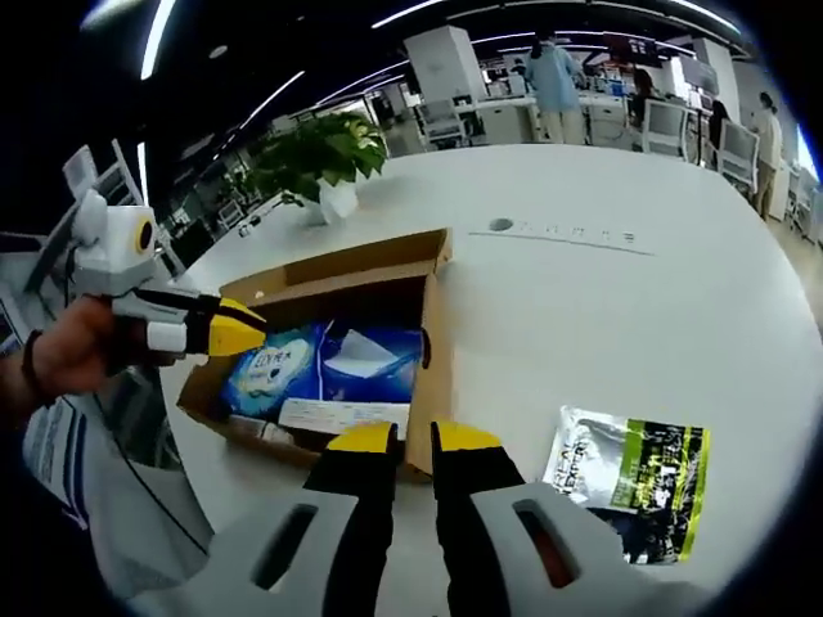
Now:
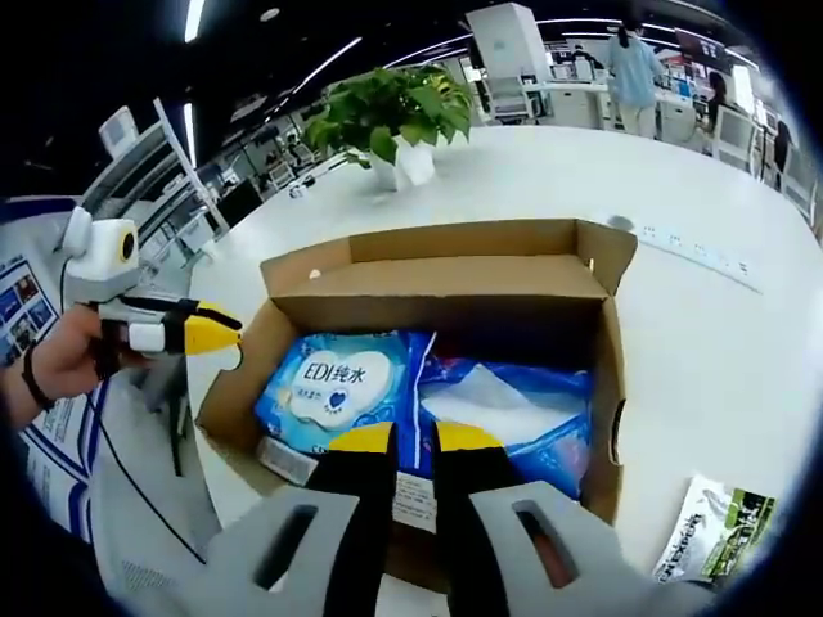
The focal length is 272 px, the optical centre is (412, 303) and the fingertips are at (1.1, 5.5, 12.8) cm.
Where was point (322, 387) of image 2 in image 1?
[265, 369]
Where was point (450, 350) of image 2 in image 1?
[344, 328]
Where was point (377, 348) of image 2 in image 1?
[299, 337]
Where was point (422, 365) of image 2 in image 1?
[322, 339]
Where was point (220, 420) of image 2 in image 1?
[196, 403]
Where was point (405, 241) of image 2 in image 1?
[324, 263]
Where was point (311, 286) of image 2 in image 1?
[257, 301]
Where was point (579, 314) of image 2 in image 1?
[416, 288]
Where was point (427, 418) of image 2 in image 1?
[328, 371]
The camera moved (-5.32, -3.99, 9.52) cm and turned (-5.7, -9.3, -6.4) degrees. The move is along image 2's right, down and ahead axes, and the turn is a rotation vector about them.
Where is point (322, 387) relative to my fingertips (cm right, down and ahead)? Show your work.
In image 1: (265, 369)
Lens distortion: significant, but it mostly cancels in the depth
With the camera's turn undone = (265, 369) rotated by (5.7, 9.3, 6.4) degrees = (315, 324)
Shift in y = 324 - 387 = -63 px
Pixels from centre = 324 - 303 = 21 px
Depth = (focal length * move down - pixels from centre * move ahead) / shift = (272 * (-3.99) - 21 * 9.52) / (-63) = (-1085.28 - 199.92) / (-63) = -1285.2 / (-63) = 20.4 cm
Right of the camera ~ -7.4 cm
Down from the camera ~ 6.8 cm
Offset = (right, down, depth) - fingertips = (-7.4, 6.8, 20.4) - (1.1, 5.5, 12.8) = (-8.5, 1.3, 7.6) cm
Would the fingertips close on that exact spot? no
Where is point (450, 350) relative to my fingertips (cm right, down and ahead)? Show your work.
In image 1: (344, 328)
Lens distortion: small
With the camera's turn undone = (344, 328) rotated by (5.7, 9.3, 6.4) degrees = (389, 295)
Shift in x = 389 - 450 = -61 px
Pixels from centre = 389 - 412 = -23 px
Depth = (focal length * move right - pixels from centre * move ahead) / shift = (272 * (-5.32) - (-23) * 9.52) / (-61) = (-1447.04 - (-218.96)) / (-61) = -1228.08 / (-61) = 20.1 cm
Right of the camera = (x - centre x) * depth / focal length = (450 - 412) * 20.1 / 272 = 2.8 cm
Down from the camera = (y - centre y) * depth / focal length = (350 - 303) * 20.1 / 272 = 3.5 cm
Offset = (right, down, depth) - fingertips = (2.8, 3.5, 20.1) - (1.1, 5.5, 12.8) = (1.7, -2.0, 7.3) cm
Would the fingertips close on that exact spot? no
